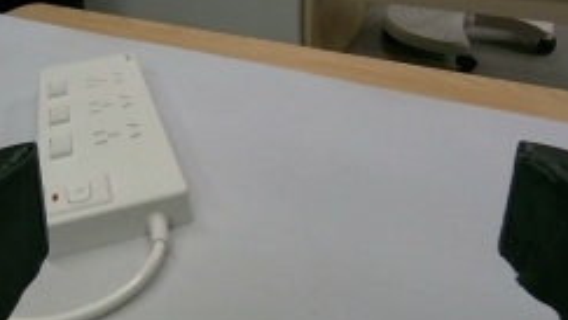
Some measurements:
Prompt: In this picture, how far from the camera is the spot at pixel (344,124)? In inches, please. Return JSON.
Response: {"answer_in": 15.4}

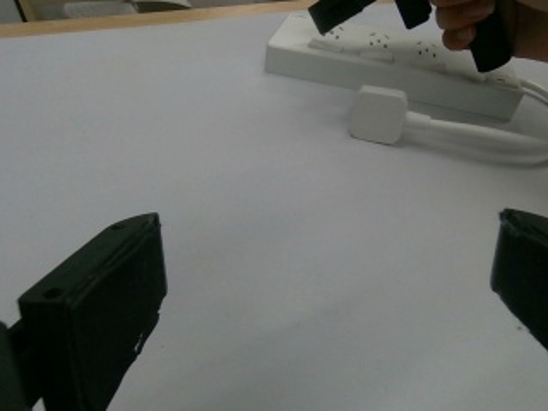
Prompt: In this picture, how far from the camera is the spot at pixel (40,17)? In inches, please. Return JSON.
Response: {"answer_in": 48.7}

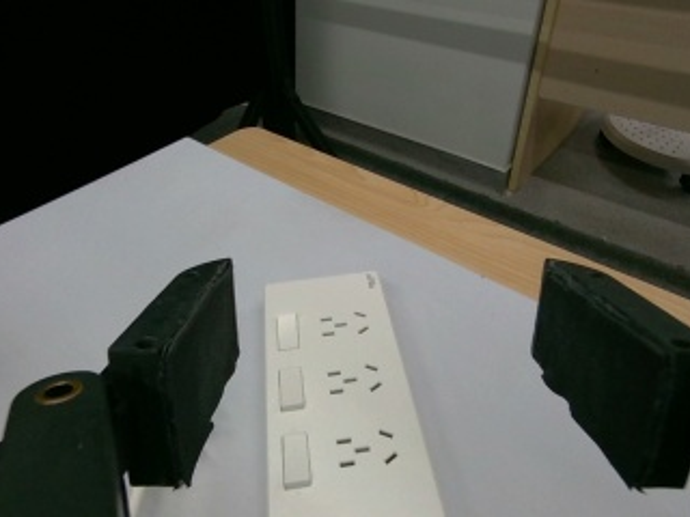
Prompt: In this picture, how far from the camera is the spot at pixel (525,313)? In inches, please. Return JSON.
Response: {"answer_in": 13.6}

